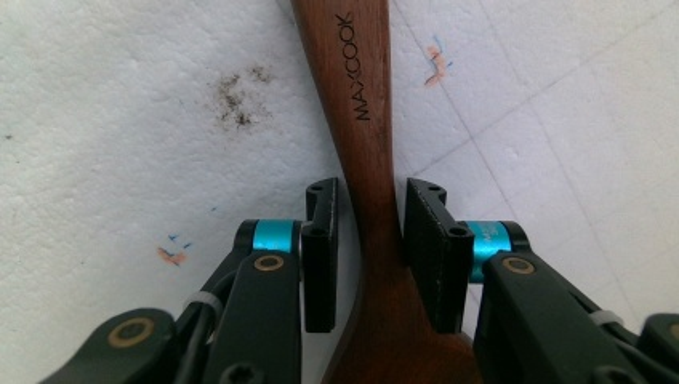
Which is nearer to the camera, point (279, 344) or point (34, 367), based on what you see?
point (279, 344)

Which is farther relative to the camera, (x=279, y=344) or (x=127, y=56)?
(x=127, y=56)

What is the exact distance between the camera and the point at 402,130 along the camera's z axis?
0.329 ft

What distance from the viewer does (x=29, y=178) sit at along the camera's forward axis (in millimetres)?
98

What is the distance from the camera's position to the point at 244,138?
9.8 centimetres

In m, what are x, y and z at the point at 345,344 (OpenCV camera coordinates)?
(0.001, 0.042, 0.095)

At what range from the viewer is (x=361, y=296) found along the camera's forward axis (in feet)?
0.30

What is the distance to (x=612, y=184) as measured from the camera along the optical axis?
0.11 meters

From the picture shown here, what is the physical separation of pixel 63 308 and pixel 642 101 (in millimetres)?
189

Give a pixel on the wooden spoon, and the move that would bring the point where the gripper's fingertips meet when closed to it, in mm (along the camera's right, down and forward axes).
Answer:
[364, 120], offset (-4, -24, -35)

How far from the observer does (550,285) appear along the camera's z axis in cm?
6.1

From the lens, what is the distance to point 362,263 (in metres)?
0.09

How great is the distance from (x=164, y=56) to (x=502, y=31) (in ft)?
0.30

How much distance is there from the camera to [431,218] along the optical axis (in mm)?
74

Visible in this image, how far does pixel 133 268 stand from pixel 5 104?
56 millimetres

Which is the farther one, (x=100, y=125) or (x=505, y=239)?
(x=100, y=125)

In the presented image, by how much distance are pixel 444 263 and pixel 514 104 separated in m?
0.06

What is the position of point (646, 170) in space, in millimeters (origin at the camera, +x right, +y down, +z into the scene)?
(96, -7, 108)
